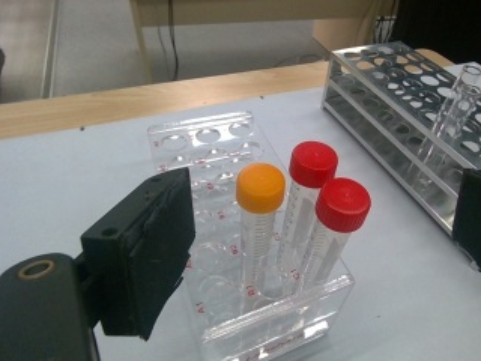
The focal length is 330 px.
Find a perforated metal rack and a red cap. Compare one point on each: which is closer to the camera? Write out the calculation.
Perforated metal rack: pixel (388, 86), depth ≈ 31.2 cm
Red cap: pixel (344, 202), depth ≈ 12.6 cm
Comparison: 12.6 < 31.2
Answer: red cap
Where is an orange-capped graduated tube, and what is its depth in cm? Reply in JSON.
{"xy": [260, 178], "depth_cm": 13.8}
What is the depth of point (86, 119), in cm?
37.0
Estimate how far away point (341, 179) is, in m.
0.134
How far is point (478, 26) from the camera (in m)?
1.130
